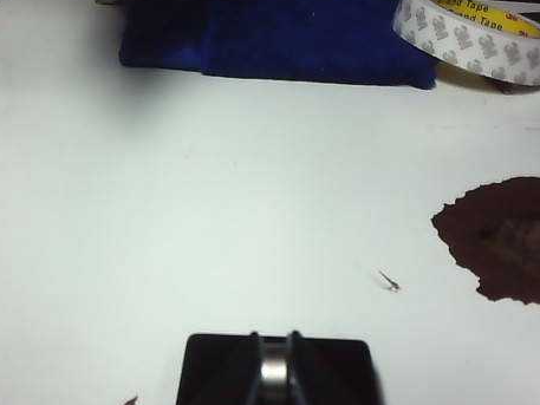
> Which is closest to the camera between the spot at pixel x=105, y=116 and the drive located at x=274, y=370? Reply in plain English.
Measured from the camera, the closer of the spot at pixel x=105, y=116 and the drive located at x=274, y=370 is the drive located at x=274, y=370.
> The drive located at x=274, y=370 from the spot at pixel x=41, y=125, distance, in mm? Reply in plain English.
The distance from the drive located at x=274, y=370 to the spot at pixel x=41, y=125 is 233 millimetres.
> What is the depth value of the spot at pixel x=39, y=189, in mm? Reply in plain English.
Along the camera's viewing axis, the spot at pixel x=39, y=189 is 238 millimetres out.
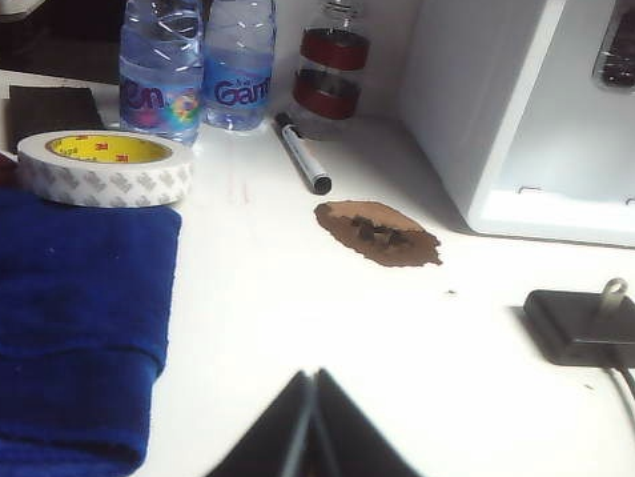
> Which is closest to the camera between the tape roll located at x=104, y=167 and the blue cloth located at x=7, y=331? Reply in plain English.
Measured from the camera, the closer of the tape roll located at x=104, y=167 and the blue cloth located at x=7, y=331 is the blue cloth.
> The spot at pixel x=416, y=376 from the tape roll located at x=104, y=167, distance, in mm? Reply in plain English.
The distance from the spot at pixel x=416, y=376 to the tape roll located at x=104, y=167 is 229 millimetres.
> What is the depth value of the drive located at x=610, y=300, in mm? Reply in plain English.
Along the camera's viewing axis, the drive located at x=610, y=300 is 371 millimetres out.
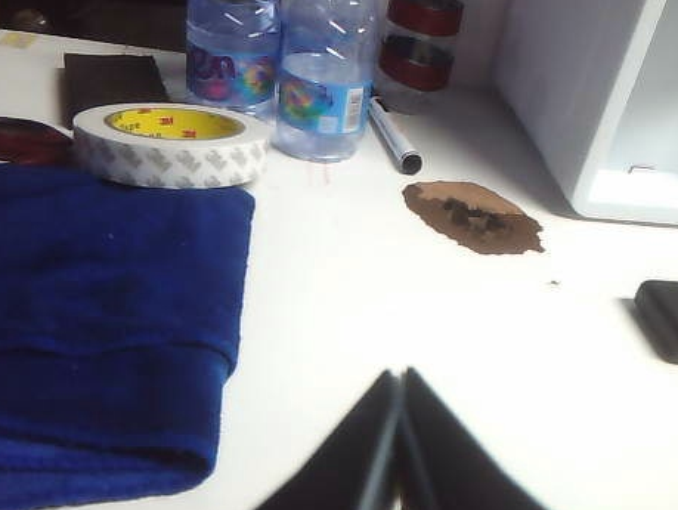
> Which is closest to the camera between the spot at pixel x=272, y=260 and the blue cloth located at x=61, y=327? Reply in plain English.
Measured from the camera, the closer of the spot at pixel x=272, y=260 and the blue cloth located at x=61, y=327 is the blue cloth located at x=61, y=327.
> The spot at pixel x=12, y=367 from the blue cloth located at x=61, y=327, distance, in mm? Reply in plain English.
The distance from the spot at pixel x=12, y=367 to the blue cloth located at x=61, y=327 is 24 millimetres.
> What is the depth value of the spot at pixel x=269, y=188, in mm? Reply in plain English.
Along the camera's viewing axis, the spot at pixel x=269, y=188 is 452 millimetres out.
